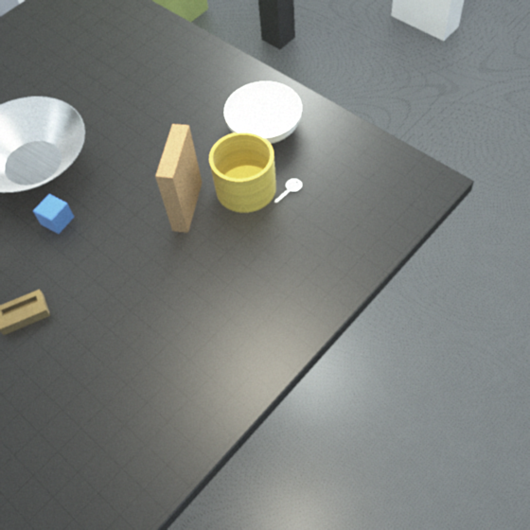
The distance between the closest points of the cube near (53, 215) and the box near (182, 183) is 7 inches.
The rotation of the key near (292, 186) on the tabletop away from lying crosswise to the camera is 37°.
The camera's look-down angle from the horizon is 57°.
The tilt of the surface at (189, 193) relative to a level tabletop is 90°.
